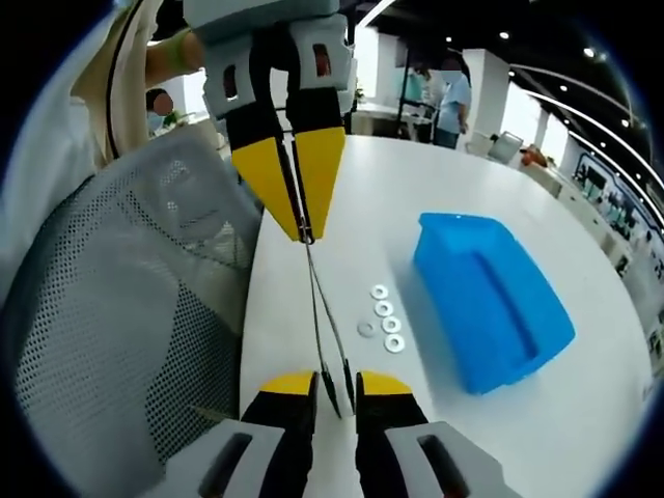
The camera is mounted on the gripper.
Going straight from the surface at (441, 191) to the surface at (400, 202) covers twelve centimetres.
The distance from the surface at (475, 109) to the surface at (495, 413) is four hundred three centimetres.
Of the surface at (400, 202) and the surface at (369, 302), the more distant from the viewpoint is the surface at (400, 202).
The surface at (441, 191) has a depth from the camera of thirty-seven centimetres.
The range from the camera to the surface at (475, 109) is two hundred twenty-nine centimetres.
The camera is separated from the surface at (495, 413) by eleven centimetres.
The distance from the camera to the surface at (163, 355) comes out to thirteen centimetres.
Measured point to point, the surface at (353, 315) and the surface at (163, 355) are seventeen centimetres apart.
